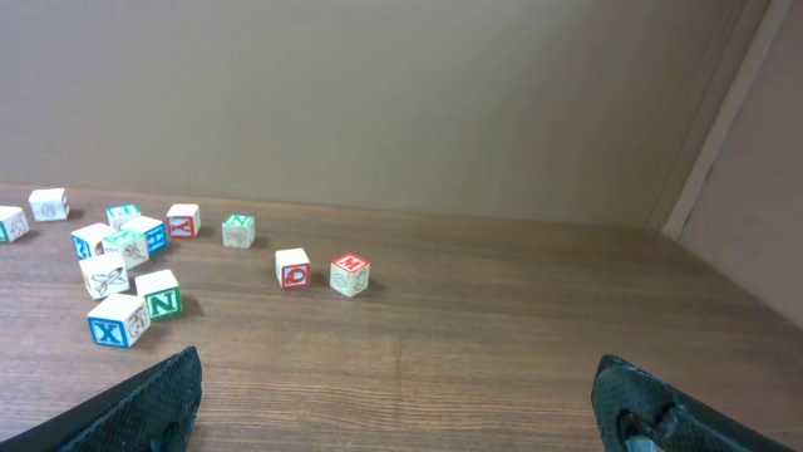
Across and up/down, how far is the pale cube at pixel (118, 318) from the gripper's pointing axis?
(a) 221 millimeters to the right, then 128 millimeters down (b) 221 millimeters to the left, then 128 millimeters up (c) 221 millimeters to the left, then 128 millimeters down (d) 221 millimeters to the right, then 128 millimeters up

c

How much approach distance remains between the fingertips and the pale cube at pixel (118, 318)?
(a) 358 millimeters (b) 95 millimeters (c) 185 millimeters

c

